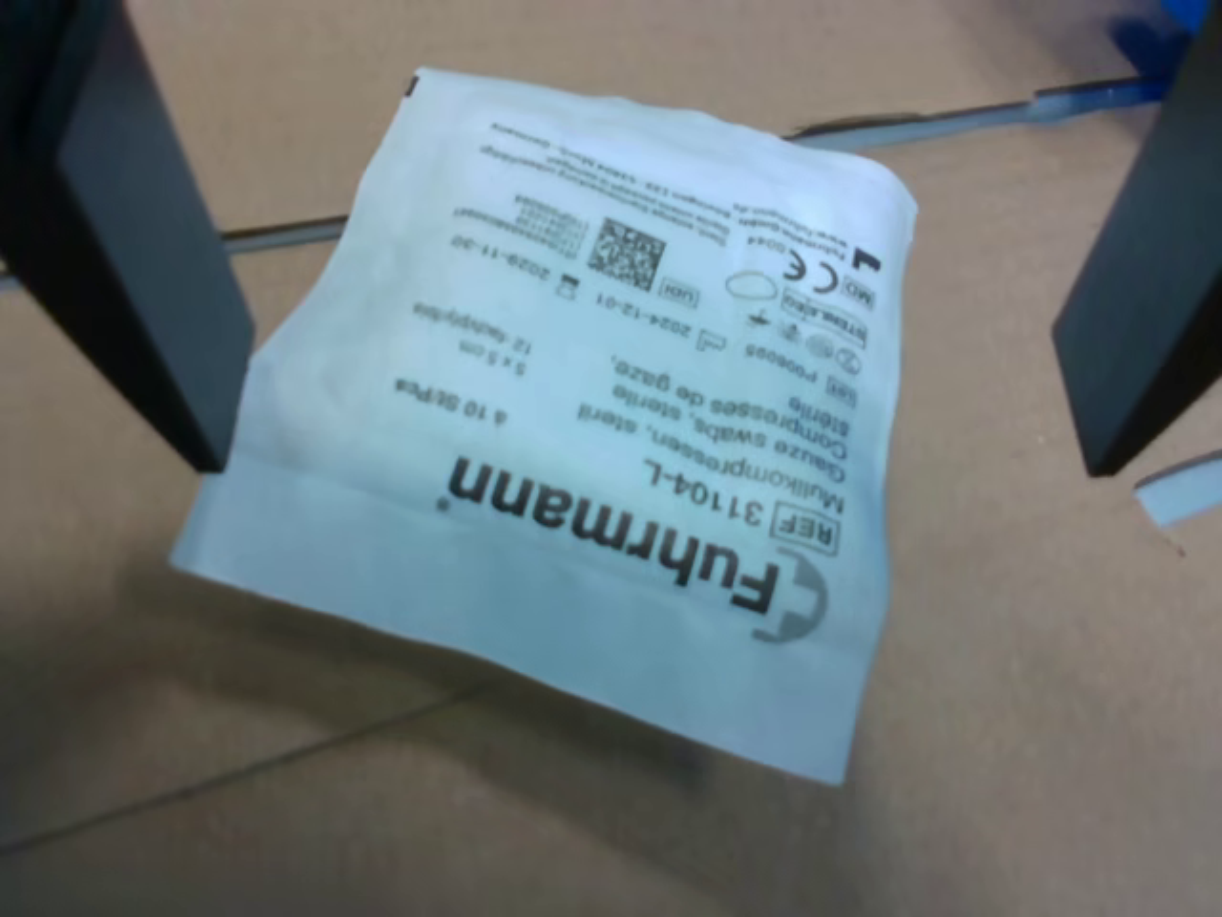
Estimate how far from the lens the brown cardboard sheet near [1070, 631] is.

It's about 15.9 cm away.

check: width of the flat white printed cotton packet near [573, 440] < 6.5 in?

yes

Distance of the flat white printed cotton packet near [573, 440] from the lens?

Roughly 12.5 cm from the viewpoint.

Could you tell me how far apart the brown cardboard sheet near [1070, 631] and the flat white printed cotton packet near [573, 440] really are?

The distance is about 7.8 cm.

